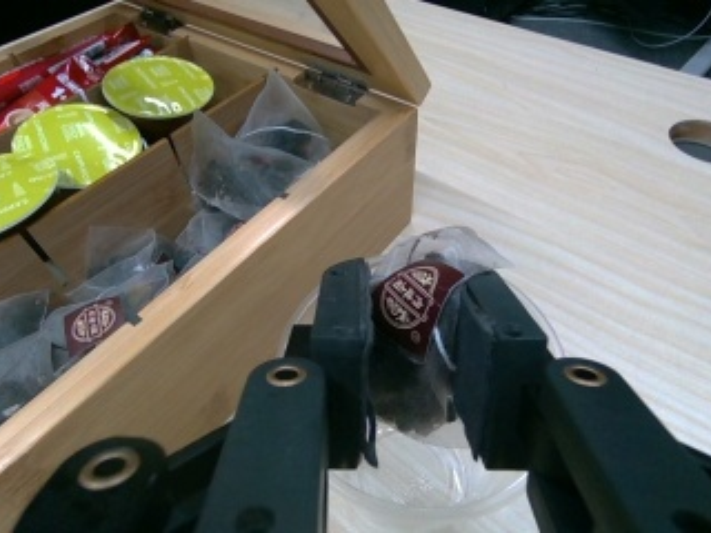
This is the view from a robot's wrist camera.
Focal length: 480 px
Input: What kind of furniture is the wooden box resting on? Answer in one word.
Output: Table
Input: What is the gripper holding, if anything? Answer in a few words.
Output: A tea bag with a dark red tag
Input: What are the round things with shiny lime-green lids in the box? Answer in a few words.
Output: Small sealed capsules or cups
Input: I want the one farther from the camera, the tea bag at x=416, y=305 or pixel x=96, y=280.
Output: Pixel x=96, y=280
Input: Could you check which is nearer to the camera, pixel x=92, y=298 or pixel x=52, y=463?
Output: Pixel x=52, y=463
